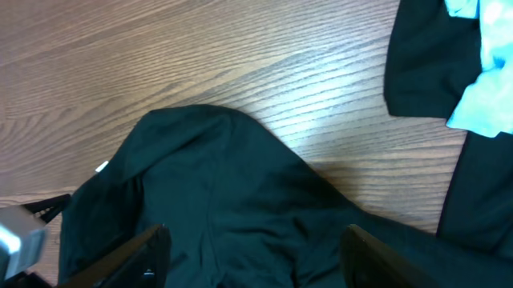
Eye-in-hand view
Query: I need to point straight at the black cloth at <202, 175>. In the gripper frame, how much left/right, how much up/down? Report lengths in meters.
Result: Shift 0.067 m to the left and 0.104 m down.
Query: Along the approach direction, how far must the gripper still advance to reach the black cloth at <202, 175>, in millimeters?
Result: 212 mm ahead.
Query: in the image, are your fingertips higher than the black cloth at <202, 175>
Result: No.
